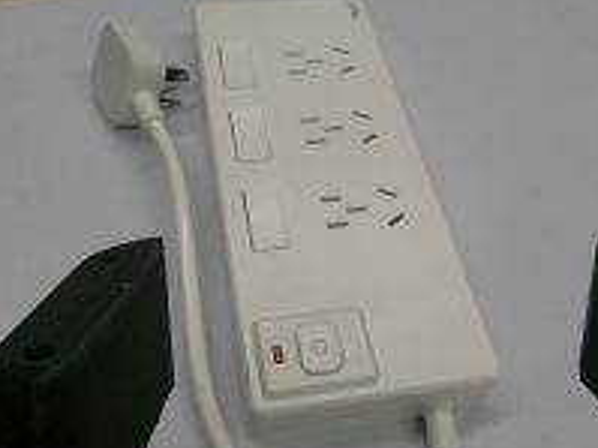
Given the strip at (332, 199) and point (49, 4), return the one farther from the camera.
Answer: Point (49, 4) is further.
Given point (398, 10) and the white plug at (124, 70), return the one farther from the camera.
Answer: Point (398, 10) is further.
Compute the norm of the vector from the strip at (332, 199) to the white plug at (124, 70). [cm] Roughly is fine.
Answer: roughly 11 cm
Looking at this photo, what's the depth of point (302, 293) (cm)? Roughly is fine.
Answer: It's about 23 cm away.
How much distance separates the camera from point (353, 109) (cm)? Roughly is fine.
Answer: Maybe 29 cm.
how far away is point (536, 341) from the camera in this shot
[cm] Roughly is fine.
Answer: About 25 cm from the camera.
